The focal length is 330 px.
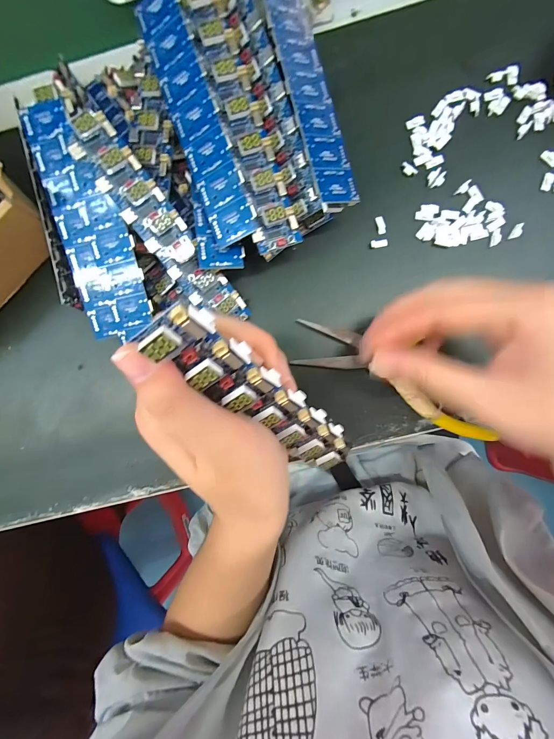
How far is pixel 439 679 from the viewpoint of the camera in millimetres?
173

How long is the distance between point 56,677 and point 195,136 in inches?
26.15

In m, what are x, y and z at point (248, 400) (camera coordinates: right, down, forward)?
(-0.012, 0.013, 0.140)

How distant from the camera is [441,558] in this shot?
0.284 m

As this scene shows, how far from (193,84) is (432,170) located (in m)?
0.168

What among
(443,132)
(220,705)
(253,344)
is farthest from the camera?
(443,132)

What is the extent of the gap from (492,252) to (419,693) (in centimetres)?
27.2

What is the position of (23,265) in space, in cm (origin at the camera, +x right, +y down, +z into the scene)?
(-18.8, -7.7, 24.4)

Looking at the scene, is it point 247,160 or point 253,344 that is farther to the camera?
point 247,160

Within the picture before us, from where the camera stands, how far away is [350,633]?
212mm

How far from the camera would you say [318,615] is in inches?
8.69

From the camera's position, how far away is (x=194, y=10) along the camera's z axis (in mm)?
189

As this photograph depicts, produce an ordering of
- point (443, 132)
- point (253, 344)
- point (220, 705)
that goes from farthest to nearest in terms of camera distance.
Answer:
point (443, 132), point (220, 705), point (253, 344)

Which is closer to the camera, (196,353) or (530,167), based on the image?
(196,353)

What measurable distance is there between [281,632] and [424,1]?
0.448m

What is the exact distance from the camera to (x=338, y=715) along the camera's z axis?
0.171 metres

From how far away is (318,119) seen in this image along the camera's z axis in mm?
199

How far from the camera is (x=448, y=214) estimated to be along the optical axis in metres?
0.234

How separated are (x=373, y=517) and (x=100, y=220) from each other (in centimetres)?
34.8

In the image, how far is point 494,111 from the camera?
23.3cm

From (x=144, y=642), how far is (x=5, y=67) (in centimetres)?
59.7

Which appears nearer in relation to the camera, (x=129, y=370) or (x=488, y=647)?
(x=129, y=370)

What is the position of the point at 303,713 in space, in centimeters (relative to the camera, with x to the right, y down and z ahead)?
(1.3, 17.5, 16.7)
